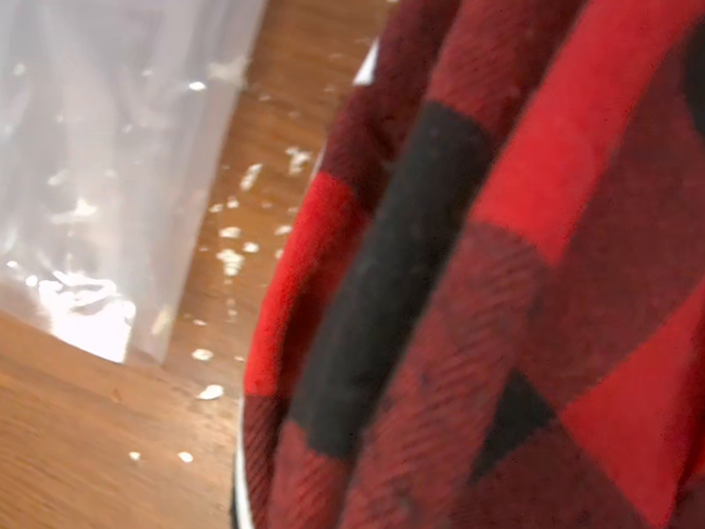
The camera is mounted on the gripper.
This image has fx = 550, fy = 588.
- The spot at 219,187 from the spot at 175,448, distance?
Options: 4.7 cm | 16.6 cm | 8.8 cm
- 8.8 cm
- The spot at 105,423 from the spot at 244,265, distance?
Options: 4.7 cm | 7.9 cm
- 7.9 cm
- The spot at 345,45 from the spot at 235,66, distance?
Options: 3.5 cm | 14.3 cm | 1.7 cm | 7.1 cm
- 3.5 cm
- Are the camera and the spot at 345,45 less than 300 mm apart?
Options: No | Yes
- Yes
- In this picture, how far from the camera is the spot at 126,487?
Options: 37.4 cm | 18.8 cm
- 18.8 cm
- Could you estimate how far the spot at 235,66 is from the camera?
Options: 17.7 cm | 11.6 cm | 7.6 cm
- 17.7 cm
